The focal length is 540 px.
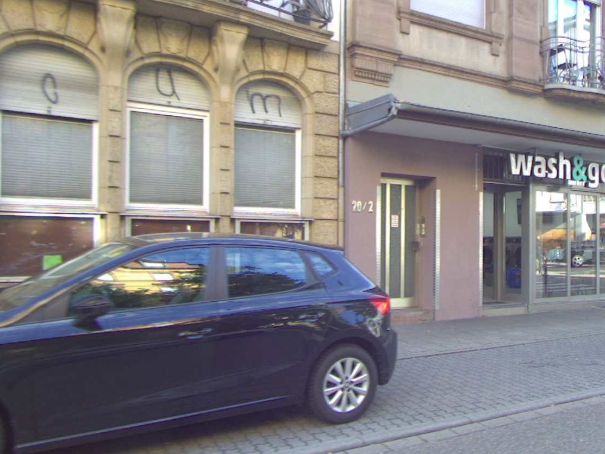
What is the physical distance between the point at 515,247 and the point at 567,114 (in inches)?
124

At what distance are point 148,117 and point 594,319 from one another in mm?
7692

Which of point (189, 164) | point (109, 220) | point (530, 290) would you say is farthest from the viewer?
point (530, 290)

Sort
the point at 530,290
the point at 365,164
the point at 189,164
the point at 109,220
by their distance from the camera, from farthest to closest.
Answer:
the point at 530,290 > the point at 365,164 > the point at 189,164 > the point at 109,220

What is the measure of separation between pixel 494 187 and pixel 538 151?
1.09 metres

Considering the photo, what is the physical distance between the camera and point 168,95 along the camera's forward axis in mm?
7670

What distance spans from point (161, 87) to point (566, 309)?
7994 millimetres

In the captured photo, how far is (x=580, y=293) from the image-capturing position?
10474 mm

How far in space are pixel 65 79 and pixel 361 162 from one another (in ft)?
13.5

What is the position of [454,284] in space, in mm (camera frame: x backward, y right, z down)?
(-9096, 2663, 968)

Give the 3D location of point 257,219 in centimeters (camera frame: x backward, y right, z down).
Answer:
(-797, -63, -10)

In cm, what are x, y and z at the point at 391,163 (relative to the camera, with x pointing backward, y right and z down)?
(-864, 146, -99)

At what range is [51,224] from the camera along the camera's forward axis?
6.88m

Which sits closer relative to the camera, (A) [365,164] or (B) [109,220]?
(B) [109,220]

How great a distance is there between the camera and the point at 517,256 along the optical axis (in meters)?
9.96

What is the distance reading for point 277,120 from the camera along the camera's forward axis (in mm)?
8329

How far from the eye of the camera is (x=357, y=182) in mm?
8357

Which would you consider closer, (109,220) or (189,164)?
(109,220)

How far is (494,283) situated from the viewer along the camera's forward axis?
34.4 feet

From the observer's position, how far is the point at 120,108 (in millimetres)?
7474

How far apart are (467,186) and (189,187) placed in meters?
4.72

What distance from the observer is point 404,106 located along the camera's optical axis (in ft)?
24.4

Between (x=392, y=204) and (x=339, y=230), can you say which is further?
(x=392, y=204)
